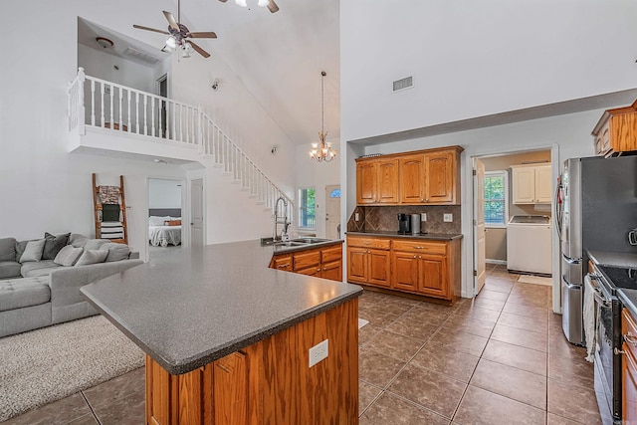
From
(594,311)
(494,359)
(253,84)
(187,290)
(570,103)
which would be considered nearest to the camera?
(187,290)

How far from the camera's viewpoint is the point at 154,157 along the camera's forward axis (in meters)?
5.88

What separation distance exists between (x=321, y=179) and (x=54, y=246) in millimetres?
6190

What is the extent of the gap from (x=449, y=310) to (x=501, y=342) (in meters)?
0.94

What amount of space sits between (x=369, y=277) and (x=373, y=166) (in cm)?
181

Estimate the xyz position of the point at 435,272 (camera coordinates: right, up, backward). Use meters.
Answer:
(1.59, -0.81, -3.99)

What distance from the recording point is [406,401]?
2.06 m

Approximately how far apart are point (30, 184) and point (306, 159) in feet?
20.7

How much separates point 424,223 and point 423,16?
9.71 feet

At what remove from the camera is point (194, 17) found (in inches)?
273

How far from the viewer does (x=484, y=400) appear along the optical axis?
207cm

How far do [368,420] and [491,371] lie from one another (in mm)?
1231

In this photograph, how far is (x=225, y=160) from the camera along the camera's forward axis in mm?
6969

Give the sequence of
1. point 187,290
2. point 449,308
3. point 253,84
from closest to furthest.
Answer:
point 187,290 < point 449,308 < point 253,84

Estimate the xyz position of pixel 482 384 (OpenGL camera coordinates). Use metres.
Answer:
(1.26, -1.32, -2.25)

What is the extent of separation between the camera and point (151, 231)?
976cm

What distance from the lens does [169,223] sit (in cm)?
1043

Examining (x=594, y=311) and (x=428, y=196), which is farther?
(x=428, y=196)

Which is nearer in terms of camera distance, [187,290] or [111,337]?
[187,290]

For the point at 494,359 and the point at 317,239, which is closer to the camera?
the point at 494,359

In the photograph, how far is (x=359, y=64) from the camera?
4766 millimetres

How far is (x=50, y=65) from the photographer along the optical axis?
207 inches

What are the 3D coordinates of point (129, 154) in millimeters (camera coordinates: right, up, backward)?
(-3535, 1082, -5484)
